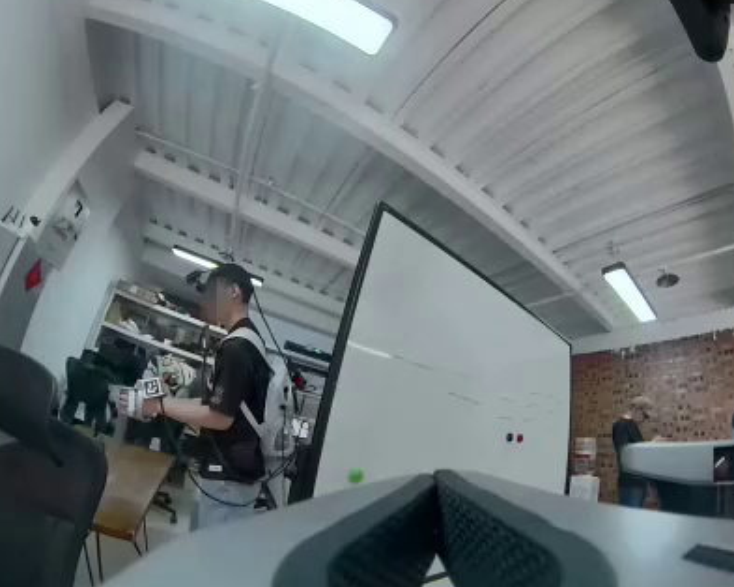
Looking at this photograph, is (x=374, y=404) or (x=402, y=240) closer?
(x=374, y=404)

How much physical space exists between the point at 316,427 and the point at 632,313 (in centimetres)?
441.5

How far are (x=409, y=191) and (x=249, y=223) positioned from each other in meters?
2.16

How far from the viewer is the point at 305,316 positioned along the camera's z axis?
16.679 ft

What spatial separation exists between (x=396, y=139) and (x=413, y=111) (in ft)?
0.76

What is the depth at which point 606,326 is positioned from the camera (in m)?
3.08

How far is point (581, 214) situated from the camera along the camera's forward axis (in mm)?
2022

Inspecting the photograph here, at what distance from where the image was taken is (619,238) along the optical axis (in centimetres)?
205.2

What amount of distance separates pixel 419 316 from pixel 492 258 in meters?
2.64

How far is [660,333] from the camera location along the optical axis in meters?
2.51

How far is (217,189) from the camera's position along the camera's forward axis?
2923mm

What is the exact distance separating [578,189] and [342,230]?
7.939ft

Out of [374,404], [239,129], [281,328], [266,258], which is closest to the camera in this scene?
[374,404]

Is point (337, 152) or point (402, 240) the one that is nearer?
point (402, 240)

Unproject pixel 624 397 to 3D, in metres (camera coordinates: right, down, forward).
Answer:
(3.358, 1.327, 2.580)

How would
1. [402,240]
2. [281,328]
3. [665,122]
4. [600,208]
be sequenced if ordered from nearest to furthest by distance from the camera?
[402,240]
[665,122]
[600,208]
[281,328]

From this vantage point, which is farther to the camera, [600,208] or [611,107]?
[600,208]

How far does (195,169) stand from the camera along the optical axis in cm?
283.6

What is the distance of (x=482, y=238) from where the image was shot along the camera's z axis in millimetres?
2742

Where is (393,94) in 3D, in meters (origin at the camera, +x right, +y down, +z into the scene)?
(0.119, -1.338, 1.731)

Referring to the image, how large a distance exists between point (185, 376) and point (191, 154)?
2.07 meters

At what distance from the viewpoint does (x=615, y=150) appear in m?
1.43

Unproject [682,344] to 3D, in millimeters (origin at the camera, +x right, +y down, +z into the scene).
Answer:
(4016, 552, 2194)
